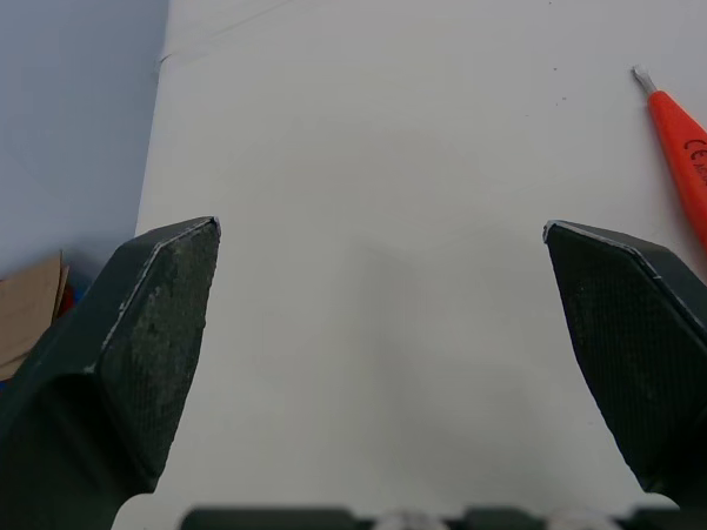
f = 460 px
Measured from the camera, the surface at x=144, y=435 is 6cm away.
Relative to the camera, the surface at x=118, y=290 sits at a depth of 6cm.
Measured point to point, the surface at x=144, y=435 and the surface at x=693, y=478 are 7cm apart.
The z-distance from the camera to the surface at x=612, y=427 is 7cm.
distance from the surface at x=182, y=364 to the surface at x=118, y=290 is roughly 2cm
